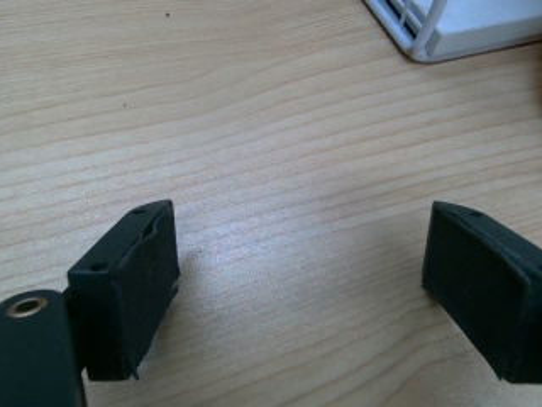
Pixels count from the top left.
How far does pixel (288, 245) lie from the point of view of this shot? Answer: It's roughly 10.9 cm from the lens.
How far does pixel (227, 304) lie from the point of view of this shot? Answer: It's roughly 10.0 cm from the lens.
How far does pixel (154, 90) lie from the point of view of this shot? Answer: It's roughly 13.8 cm from the lens.
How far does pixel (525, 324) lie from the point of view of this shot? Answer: It's roughly 6.4 cm from the lens.
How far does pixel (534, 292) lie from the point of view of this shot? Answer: It's roughly 6.2 cm from the lens.
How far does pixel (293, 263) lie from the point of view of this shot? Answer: It's roughly 10.6 cm from the lens.
